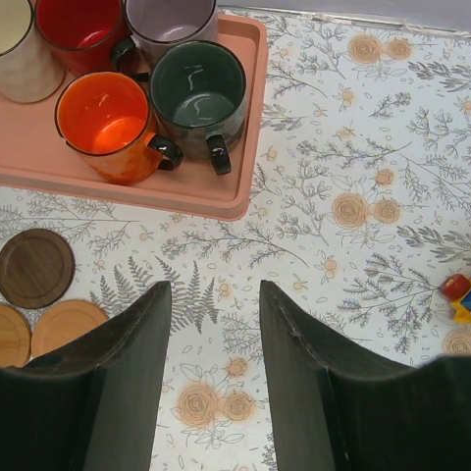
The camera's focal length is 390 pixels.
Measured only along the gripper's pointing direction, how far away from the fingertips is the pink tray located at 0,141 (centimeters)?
~29 cm
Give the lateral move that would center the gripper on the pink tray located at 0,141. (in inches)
left 10 in
